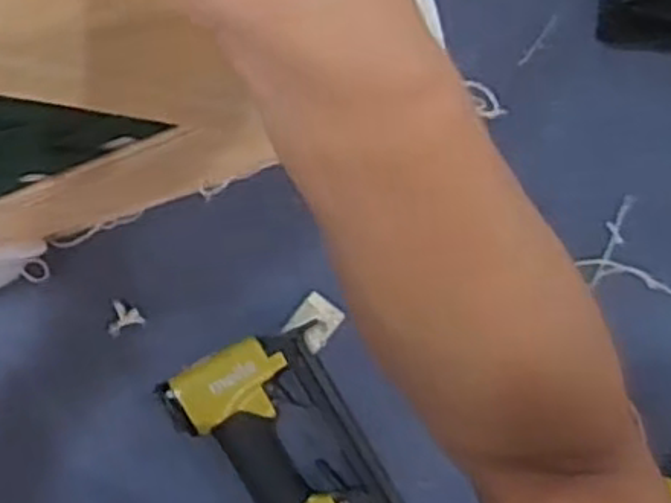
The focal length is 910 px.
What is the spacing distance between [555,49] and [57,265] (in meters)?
0.454

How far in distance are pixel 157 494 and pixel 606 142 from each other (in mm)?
481

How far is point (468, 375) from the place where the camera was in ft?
1.118

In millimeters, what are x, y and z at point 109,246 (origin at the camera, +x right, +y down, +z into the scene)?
(-190, -4, 743)

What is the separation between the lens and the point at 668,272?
0.828 meters

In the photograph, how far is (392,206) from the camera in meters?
0.282

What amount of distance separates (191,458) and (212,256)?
6.81 inches

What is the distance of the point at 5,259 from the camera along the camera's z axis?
0.702 meters

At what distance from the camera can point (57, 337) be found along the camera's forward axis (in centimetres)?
74.3

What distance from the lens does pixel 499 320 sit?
32.3 cm

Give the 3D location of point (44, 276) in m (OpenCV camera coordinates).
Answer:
(-0.245, 0.021, 0.740)

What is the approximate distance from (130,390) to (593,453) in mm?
479

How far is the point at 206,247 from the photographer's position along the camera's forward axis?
0.739 metres

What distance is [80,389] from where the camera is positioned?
747 mm

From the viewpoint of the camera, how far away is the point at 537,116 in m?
0.829

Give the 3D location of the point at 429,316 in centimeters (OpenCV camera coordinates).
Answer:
(3.0, 2.3, 31.7)

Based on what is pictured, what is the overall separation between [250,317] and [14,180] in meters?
0.245
